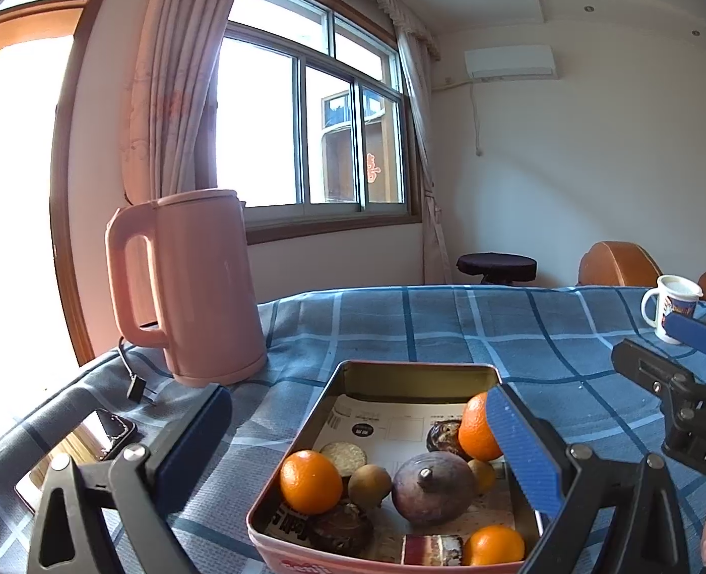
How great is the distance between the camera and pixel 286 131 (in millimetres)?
1399

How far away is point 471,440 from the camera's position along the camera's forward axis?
0.544 feet

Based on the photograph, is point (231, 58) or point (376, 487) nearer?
point (376, 487)

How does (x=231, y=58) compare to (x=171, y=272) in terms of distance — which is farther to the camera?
(x=231, y=58)

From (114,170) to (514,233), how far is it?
2.624m

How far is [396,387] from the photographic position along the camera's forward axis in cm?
28.4

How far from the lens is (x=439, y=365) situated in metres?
0.269

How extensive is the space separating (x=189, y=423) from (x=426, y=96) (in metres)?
2.636

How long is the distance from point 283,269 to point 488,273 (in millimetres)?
1394

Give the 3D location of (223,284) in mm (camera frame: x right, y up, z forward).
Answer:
(-152, 4, 339)

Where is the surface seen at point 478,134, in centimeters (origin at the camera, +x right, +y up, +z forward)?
(106.2, 131.1, 224.4)

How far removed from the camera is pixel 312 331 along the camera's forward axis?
435 millimetres

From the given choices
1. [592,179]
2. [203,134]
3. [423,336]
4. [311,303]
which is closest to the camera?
[423,336]

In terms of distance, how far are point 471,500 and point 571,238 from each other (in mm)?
2561

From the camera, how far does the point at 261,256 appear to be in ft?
4.119

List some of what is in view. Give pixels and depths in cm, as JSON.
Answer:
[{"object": "small brownish-green fruit", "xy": [370, 484], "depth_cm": 15.2}, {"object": "large purple round fruit", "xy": [434, 488], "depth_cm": 13.6}, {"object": "pink kettle", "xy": [190, 286], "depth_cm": 31.3}, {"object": "phone", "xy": [114, 430], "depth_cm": 21.2}]

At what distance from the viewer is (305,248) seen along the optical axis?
1458 millimetres

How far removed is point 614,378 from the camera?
261 mm
